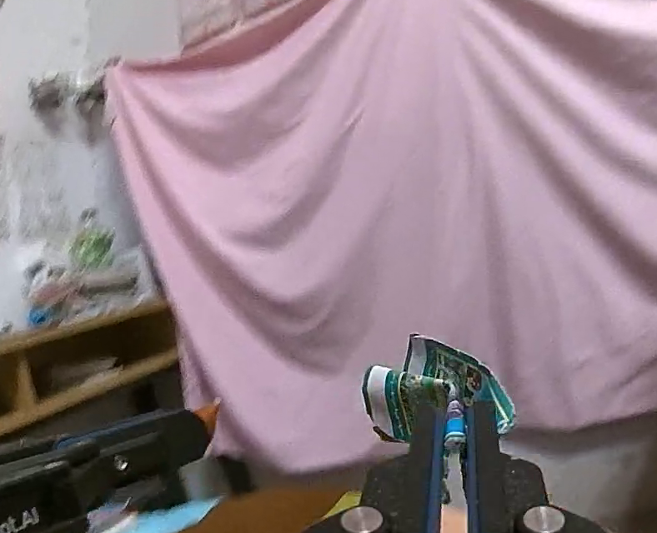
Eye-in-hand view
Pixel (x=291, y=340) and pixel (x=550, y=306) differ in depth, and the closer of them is pixel (x=550, y=306).
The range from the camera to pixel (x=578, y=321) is 92 centimeters.
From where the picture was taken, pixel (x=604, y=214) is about 88 centimeters away.
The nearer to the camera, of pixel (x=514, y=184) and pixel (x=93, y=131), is pixel (x=514, y=184).
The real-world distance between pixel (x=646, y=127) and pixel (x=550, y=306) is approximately 42 centimeters.
